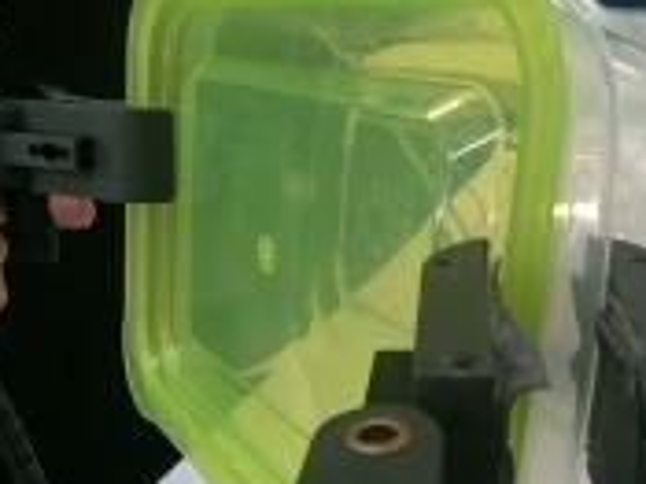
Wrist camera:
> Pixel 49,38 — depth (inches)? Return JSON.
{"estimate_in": 44.3}
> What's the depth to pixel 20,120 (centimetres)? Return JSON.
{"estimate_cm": 25.5}
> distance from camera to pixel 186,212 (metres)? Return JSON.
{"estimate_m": 0.267}
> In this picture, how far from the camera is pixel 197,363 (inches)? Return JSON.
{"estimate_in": 10.5}
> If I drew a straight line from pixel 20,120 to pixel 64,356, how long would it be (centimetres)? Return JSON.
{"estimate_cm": 101.9}
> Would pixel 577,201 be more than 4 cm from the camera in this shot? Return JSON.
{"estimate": true}
